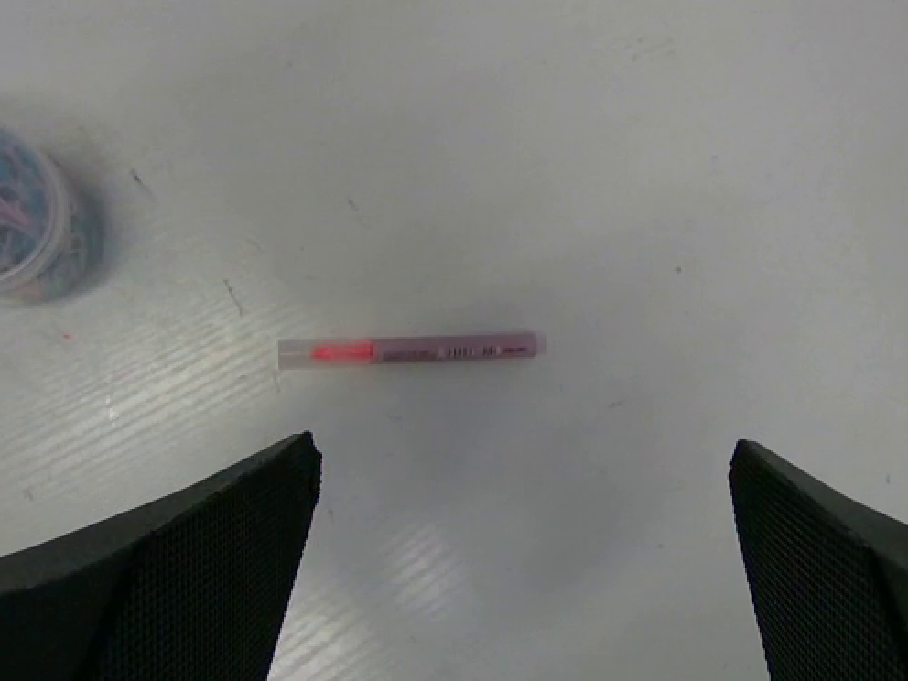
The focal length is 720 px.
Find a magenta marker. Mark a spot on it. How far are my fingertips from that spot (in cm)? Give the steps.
Where the fingertips would meet: pixel (521, 452), depth ≈ 14.9 cm
Magenta marker: pixel (518, 345), depth ≈ 33.9 cm
Forward = object depth - fingertip depth = 33.9 - 14.9 = 19.0 cm
Right of the fingertips ≈ -0.9 cm
Down from the fingertips ≈ -2.8 cm
Straight-line distance = sqrt(forward^2 + right^2 + down^2) = sqrt(19.0^2 + (-0.9)^2 + (-2.8)^2) = 19.2 cm
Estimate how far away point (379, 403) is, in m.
0.32
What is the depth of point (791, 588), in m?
0.11
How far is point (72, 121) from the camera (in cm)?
28.3
